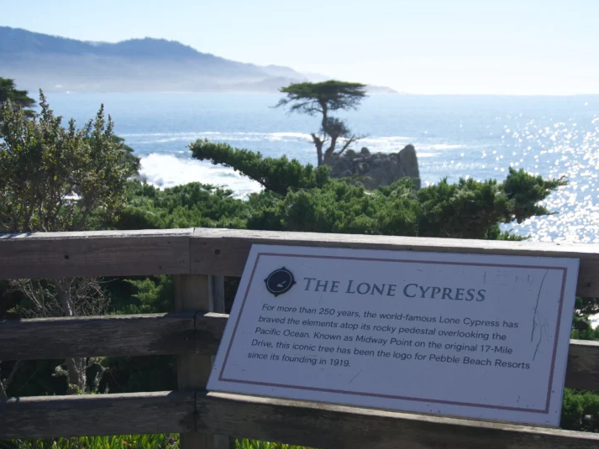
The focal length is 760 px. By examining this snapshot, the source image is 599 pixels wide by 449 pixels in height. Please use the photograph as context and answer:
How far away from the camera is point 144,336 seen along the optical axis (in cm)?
335

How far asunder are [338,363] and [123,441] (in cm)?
217

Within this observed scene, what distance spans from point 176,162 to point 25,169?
67.2 m

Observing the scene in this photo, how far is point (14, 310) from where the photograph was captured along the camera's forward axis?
8.21 meters

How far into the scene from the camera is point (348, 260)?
9.82 ft

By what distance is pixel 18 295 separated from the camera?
893 centimetres

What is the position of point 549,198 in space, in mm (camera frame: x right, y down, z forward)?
(20989, -2182, 63504)

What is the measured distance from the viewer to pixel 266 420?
3.20 meters

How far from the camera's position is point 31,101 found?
1235 inches

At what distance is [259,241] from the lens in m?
3.21

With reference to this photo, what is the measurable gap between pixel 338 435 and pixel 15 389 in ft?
17.3

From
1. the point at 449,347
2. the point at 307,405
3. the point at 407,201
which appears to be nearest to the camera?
the point at 449,347

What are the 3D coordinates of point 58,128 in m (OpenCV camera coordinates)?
(-2.04, -0.81, 6.50)

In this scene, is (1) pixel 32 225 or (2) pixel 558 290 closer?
(2) pixel 558 290

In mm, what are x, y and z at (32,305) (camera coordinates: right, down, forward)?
(-2855, 863, 8180)

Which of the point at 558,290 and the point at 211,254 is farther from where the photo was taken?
the point at 211,254

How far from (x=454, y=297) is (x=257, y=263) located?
0.83 m

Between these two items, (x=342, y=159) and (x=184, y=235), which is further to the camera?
(x=342, y=159)

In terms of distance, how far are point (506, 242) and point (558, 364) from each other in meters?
0.60

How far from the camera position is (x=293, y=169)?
12457 millimetres

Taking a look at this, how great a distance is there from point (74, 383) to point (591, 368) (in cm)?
494

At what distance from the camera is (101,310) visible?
7.09 meters

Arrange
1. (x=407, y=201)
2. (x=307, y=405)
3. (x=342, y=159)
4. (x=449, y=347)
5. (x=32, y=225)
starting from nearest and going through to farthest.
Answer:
(x=449, y=347) < (x=307, y=405) < (x=32, y=225) < (x=407, y=201) < (x=342, y=159)
